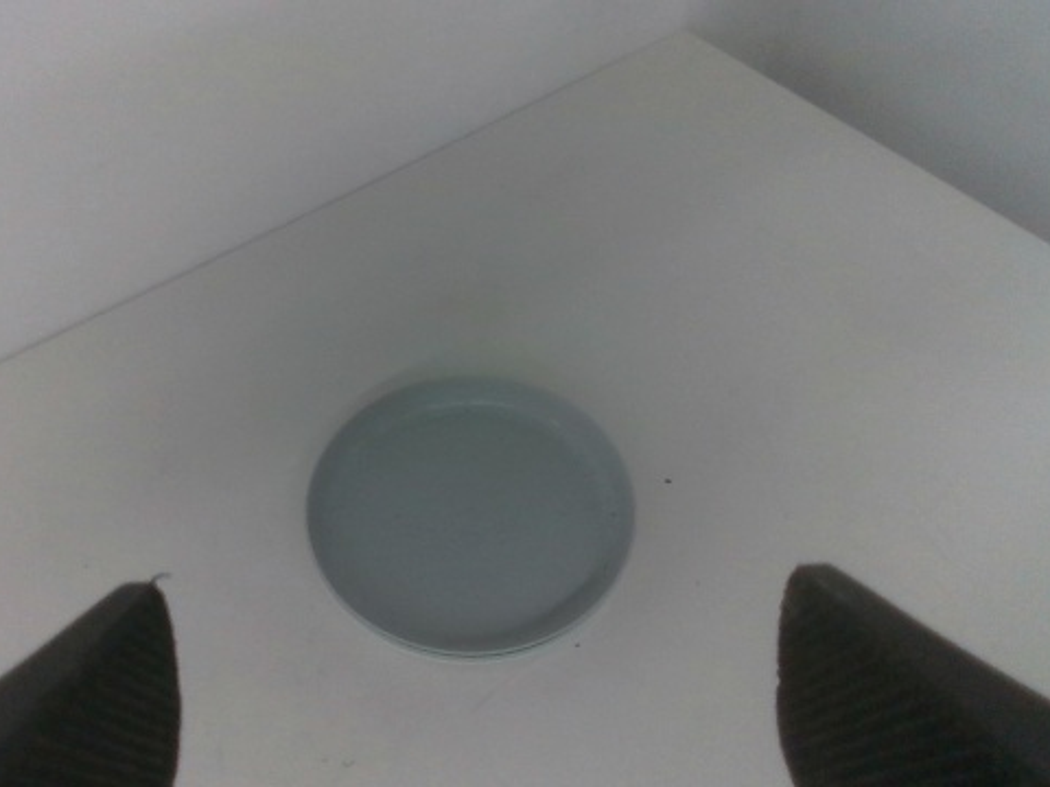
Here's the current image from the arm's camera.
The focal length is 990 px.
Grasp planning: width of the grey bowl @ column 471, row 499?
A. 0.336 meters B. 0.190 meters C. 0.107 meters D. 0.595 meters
B
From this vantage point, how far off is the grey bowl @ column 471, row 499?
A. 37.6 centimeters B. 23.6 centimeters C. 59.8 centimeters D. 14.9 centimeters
C
